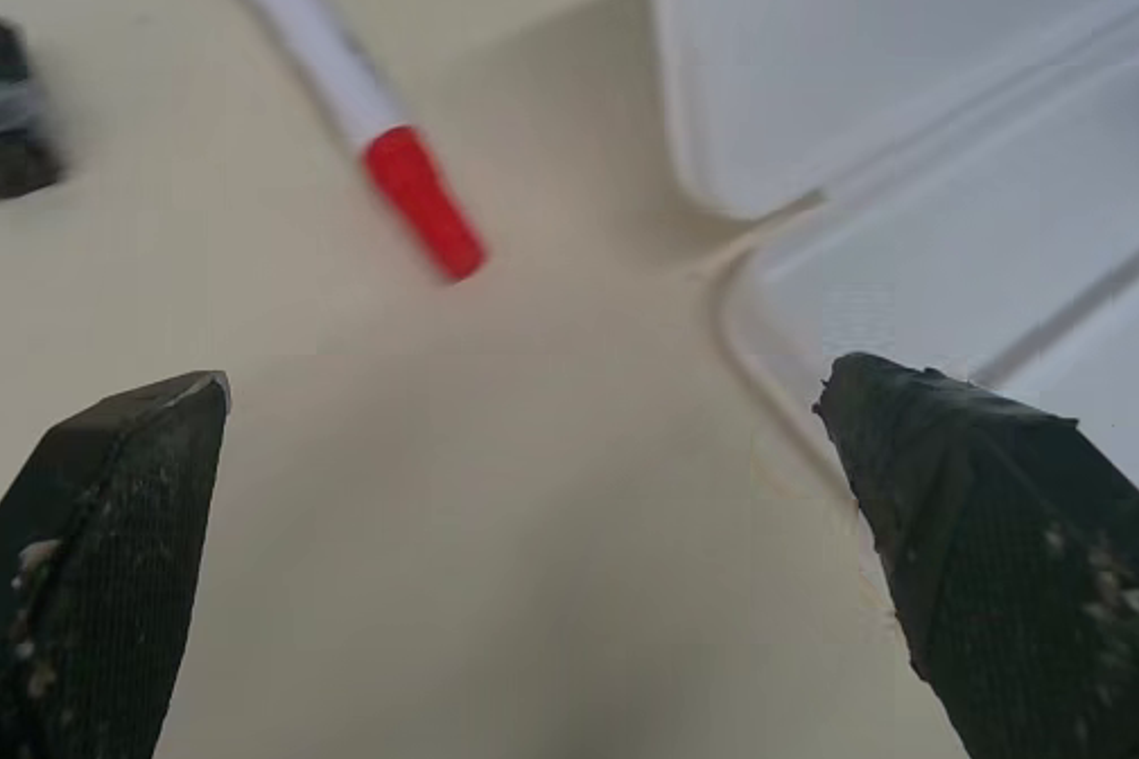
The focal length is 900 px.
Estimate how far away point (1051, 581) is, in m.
0.065
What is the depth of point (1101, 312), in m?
0.192
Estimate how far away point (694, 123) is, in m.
0.164
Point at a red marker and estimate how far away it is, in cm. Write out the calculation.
Pixel: (328, 66)
Edges: (306, 86), (359, 48)
Apparent size = √((359 − 306)² + (86 − 48)²) = 65 px
True size ≈ 1.6 cm
Depth = focal length × true size / apparent size = 900 × 1.6 / 65 = 22.2 cm
